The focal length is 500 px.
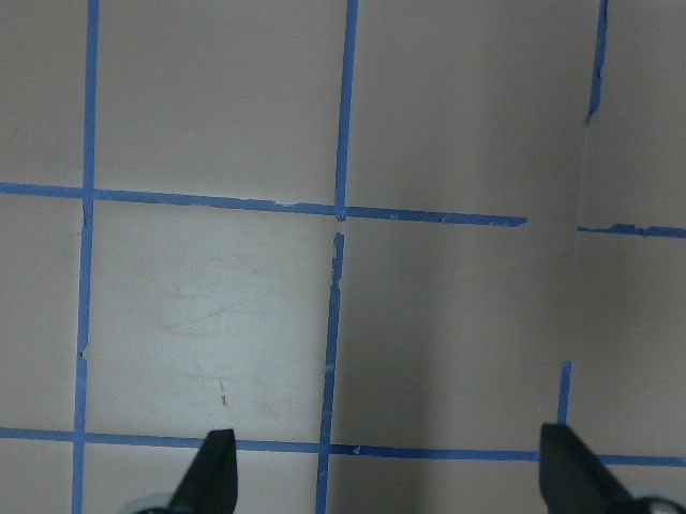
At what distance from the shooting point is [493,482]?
514 millimetres

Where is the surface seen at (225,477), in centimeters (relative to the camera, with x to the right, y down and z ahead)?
(-3.2, 5.8, 13.3)

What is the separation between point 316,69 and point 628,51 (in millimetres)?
308

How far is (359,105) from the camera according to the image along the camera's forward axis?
479mm

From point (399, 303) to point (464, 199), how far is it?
0.122 m

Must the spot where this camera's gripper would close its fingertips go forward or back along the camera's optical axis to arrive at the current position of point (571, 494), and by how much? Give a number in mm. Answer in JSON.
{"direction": "back", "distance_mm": 35}

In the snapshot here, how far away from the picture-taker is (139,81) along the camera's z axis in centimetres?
46.8

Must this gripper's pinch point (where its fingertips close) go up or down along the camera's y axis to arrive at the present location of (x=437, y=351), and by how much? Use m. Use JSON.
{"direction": "down", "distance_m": 0.036}

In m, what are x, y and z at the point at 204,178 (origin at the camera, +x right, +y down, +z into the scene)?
(-0.136, -0.078, 0.478)

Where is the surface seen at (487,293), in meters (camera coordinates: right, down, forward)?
(0.142, 0.035, 0.499)

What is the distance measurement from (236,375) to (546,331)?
31.5 cm

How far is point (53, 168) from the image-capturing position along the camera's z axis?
1.542 ft

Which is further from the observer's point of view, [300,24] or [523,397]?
[523,397]

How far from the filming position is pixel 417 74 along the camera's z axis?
480 millimetres

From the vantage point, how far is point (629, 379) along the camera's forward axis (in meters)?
0.514

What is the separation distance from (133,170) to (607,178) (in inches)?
18.28

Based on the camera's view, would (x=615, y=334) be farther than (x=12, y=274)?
Yes

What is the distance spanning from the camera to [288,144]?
47.9 cm

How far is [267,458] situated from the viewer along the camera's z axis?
0.501 metres

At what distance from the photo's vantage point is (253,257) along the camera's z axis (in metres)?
0.486

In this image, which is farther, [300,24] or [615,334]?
[615,334]

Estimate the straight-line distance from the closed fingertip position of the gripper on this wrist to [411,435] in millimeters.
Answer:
371

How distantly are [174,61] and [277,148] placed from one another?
125 millimetres

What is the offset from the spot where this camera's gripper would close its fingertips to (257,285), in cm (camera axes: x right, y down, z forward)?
(-9.9, -3.1, 32.8)

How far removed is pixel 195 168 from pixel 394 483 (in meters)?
0.373
